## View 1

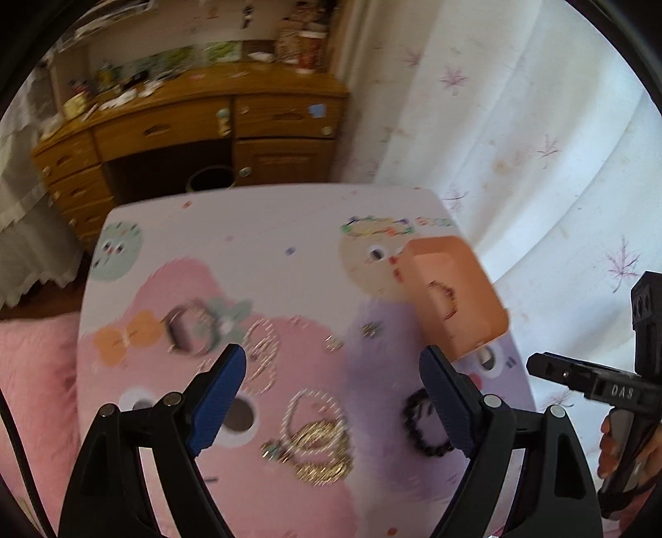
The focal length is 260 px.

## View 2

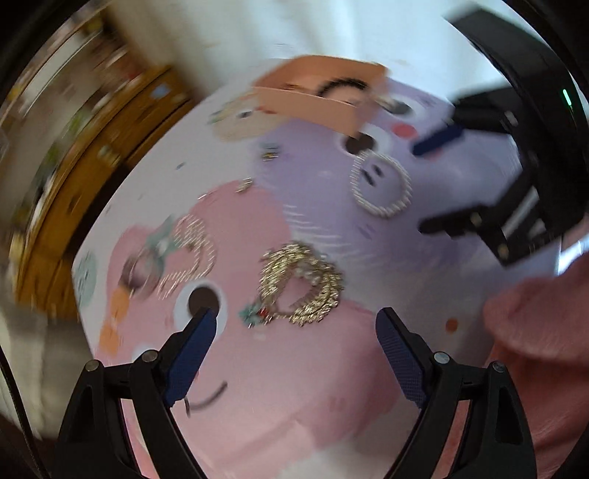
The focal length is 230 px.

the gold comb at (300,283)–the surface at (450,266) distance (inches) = 5.3
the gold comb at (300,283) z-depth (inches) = 7.6
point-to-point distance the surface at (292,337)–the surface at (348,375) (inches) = 2.2
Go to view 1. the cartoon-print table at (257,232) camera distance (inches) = 14.1
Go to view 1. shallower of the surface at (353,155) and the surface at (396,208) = surface at (396,208)
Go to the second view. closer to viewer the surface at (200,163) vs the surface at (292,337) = surface at (292,337)
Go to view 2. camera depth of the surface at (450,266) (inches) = 6.5
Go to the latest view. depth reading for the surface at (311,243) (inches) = 8.0
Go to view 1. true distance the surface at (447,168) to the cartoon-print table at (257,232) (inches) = 15.9
